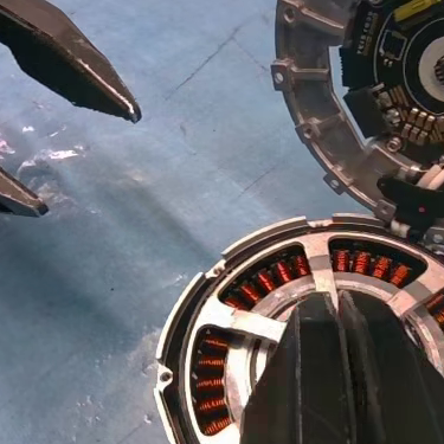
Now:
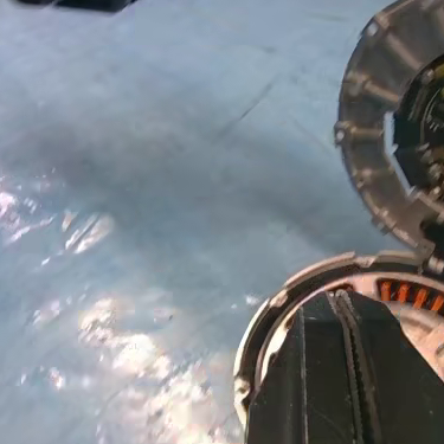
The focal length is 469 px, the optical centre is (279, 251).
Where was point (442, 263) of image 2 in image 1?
[405, 226]
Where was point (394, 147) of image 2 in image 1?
[344, 89]
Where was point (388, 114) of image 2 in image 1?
[334, 47]
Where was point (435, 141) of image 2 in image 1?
[391, 79]
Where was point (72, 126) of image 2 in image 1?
[19, 79]
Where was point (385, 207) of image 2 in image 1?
[338, 162]
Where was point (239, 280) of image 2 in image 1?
[189, 247]
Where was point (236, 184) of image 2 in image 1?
[192, 140]
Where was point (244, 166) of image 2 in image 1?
[202, 120]
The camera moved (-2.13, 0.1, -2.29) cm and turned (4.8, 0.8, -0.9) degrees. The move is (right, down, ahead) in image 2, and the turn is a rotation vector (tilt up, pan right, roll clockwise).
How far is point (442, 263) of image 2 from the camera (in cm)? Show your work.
In image 1: (405, 226)
Lens distortion: small
Without the rotation = (405, 226) rotated by (-4.8, -0.8, 0.9) degrees = (398, 267)
Parallax in x = 398 - 442 = -44 px
Pixels from centre = 398 - 279 = 119 px
Depth = (focal length * move right - pixels from centre * move ahead) / parallax = (469 * (-2.13) - 119 * (-2.29)) / (-44) = (-998.97 - (-272.51)) / (-44) = -726.46 / (-44) = 16.5 cm
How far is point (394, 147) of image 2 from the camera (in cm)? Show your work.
In image 1: (344, 89)
Lens distortion: small
Without the rotation = (344, 89) rotated by (-4.8, -0.8, 0.9) degrees = (338, 133)
Parallax in x = 338 - 394 = -56 px
Pixels from centre = 338 - 279 = 59 px
Depth = (focal length * move right - pixels from centre * move ahead) / parallax = (469 * (-2.13) - 59 * (-2.29)) / (-56) = (-998.97 - (-135.11)) / (-56) = -863.86 / (-56) = 15.4 cm
